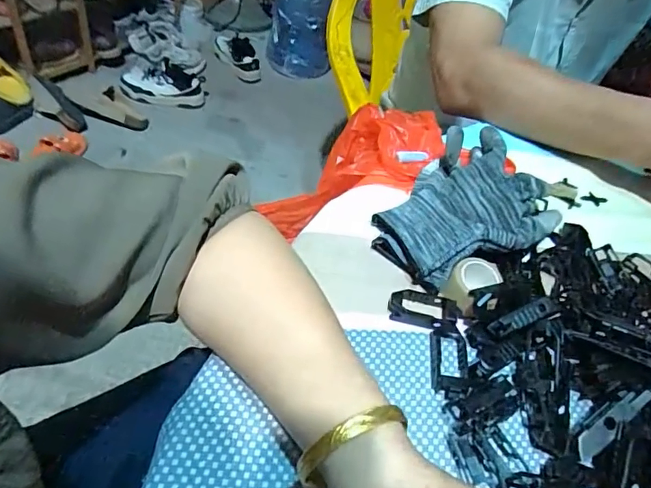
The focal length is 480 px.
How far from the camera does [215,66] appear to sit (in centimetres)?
219.8

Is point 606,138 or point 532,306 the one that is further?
point 606,138

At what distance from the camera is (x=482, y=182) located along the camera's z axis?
15.09 inches

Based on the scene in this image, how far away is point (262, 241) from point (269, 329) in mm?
66

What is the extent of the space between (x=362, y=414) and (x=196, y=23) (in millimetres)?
2426

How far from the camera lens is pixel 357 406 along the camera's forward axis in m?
0.210

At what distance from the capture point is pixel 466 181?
0.385 m

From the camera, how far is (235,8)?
2416 mm

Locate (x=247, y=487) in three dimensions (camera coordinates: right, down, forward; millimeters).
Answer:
(-40, 125, 249)

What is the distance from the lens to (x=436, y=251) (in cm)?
34.8

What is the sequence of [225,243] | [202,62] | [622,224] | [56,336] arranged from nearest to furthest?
[56,336], [225,243], [622,224], [202,62]

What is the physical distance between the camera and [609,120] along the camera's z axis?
0.453m

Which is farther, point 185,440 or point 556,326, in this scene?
point 556,326

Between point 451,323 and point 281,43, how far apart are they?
2123 millimetres

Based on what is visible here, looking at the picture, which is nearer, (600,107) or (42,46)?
(600,107)

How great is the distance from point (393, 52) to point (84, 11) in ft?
4.307

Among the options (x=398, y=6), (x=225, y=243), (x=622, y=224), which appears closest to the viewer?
(x=225, y=243)

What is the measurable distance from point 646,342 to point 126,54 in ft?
6.973

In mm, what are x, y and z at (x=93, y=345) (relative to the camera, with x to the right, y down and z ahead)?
(-125, 55, 267)

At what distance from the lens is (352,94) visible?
0.952 metres

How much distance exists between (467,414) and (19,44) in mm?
2026

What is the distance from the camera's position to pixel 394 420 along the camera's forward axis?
0.692 feet

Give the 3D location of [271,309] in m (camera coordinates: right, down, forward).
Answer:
(-0.027, 0.033, 0.246)
